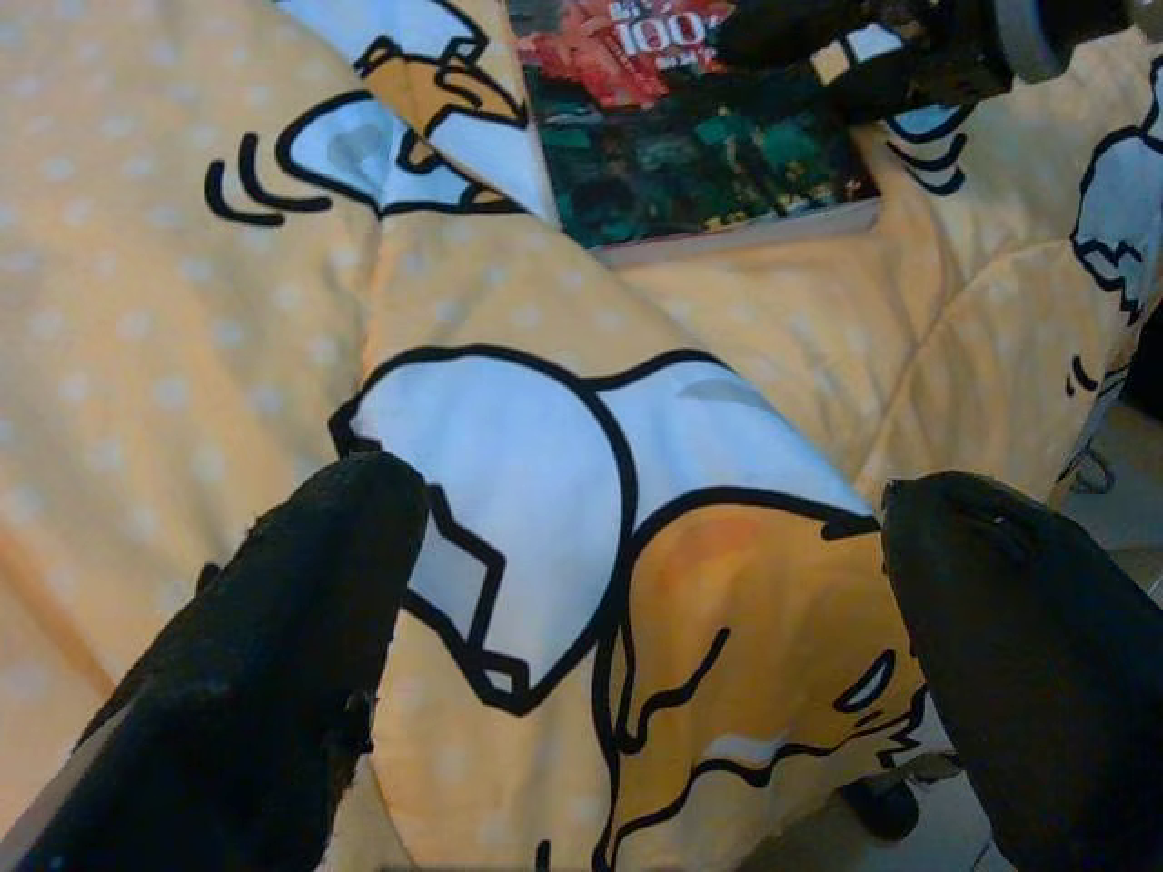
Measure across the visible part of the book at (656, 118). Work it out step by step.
Actual size ≈ 13.5 cm
Edges: (539, 136), (818, 95)
Size in pixels = √((818 - 539)² + (136 - 95)²) = 282 px
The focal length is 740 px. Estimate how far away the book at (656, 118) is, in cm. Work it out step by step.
Depth = focal length × actual size / size in pixels = 740 × 13.5 / 282 = 35.4 cm
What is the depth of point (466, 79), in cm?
35.8
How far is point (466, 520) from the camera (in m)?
0.235
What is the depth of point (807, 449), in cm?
26.1
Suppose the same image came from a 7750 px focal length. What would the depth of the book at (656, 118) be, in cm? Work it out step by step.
Depth = focal length × actual size / size in pixels = 7750 × 13.5 / 282 = 371.0 cm
